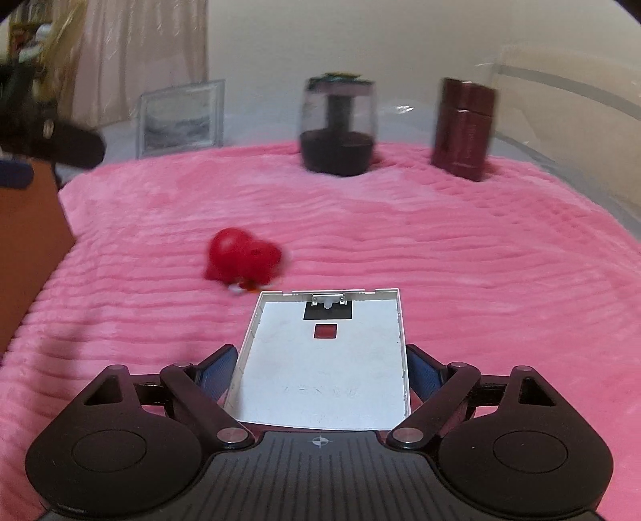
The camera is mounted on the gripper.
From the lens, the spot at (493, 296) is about 22.7 centimetres away.
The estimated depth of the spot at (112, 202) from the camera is 34.1 centimetres.
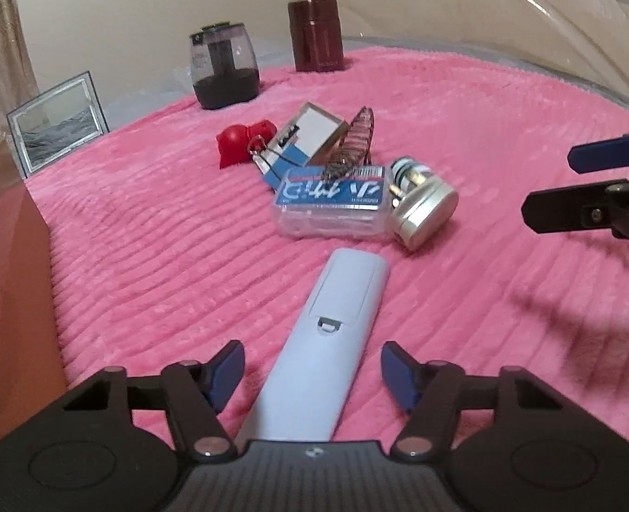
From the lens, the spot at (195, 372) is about 10.9 centimetres away.
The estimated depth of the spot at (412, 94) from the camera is 49.3 centimetres.
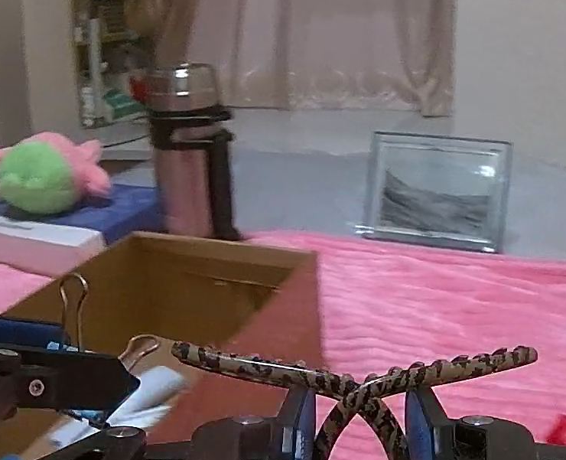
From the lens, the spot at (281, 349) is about 44.9 centimetres away.
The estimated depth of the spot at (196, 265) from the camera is 56.7 centimetres.
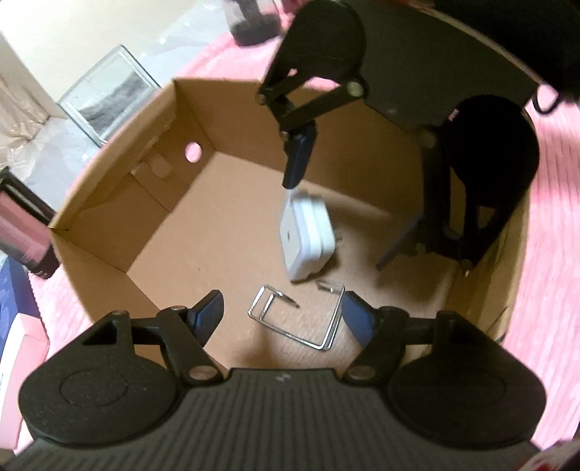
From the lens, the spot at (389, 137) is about 17.3 centimetres away.
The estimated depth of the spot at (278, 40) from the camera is 49.9 centimetres.
